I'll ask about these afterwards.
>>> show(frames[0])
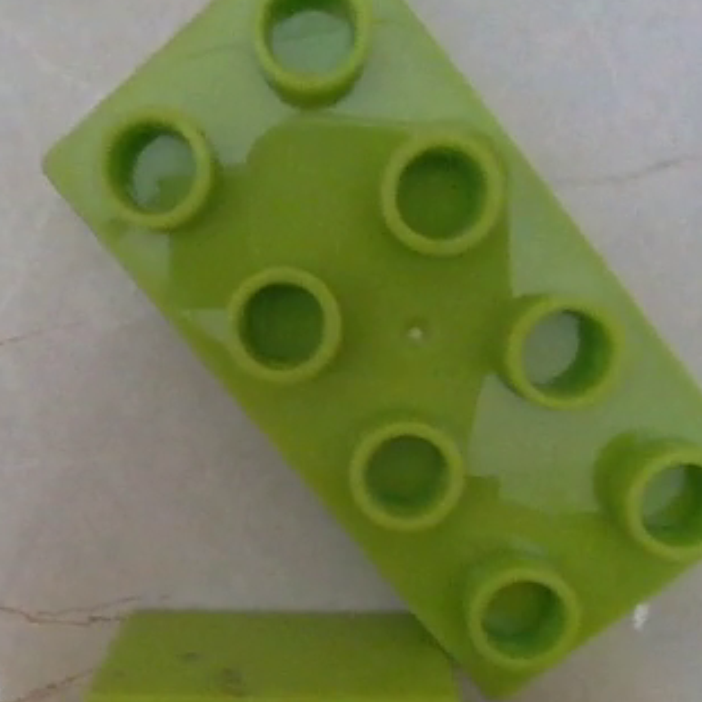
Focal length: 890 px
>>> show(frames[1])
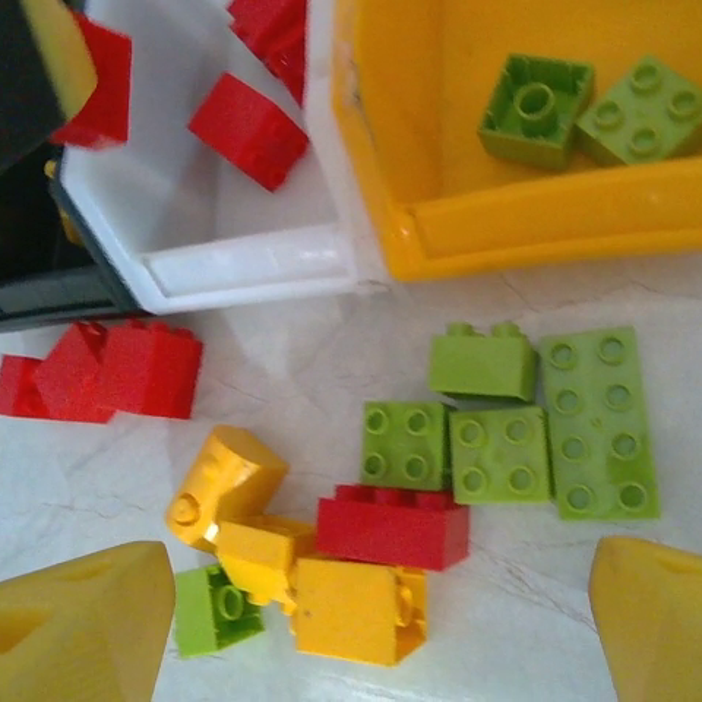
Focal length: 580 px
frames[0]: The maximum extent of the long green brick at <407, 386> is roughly 61 mm.
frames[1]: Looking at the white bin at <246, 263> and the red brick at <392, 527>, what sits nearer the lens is the red brick.
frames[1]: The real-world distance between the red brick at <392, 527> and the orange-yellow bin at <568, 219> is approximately 114 mm.
